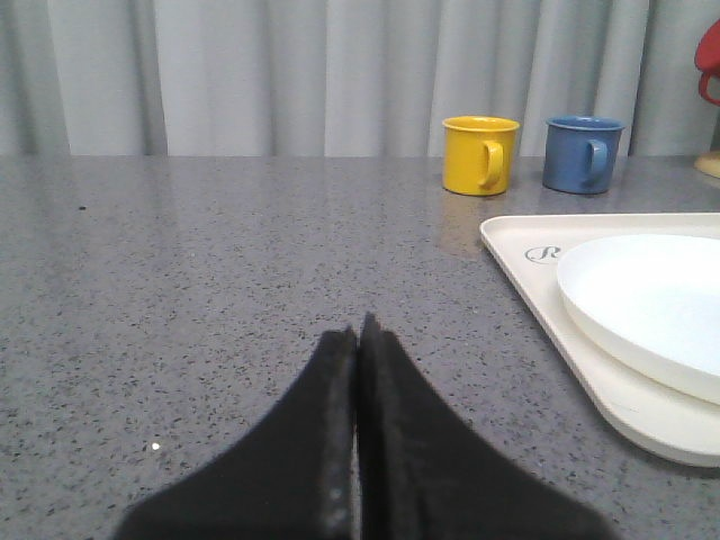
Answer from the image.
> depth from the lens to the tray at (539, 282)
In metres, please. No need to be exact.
From where the picture was taken, the tray at (539, 282) is about 0.36 metres away.
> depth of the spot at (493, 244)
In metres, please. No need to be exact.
From where the picture was taken, the spot at (493, 244) is about 0.40 metres away.
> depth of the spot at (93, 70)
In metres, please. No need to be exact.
From where the picture was taken, the spot at (93, 70) is about 0.65 metres away.
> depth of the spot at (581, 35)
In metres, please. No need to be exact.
From where the picture was taken, the spot at (581, 35) is about 0.68 metres away.
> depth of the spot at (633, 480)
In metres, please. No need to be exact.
From where the picture was taken, the spot at (633, 480) is about 0.21 metres away.
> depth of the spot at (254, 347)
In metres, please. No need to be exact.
From where the picture was taken, the spot at (254, 347) is about 0.29 metres away.
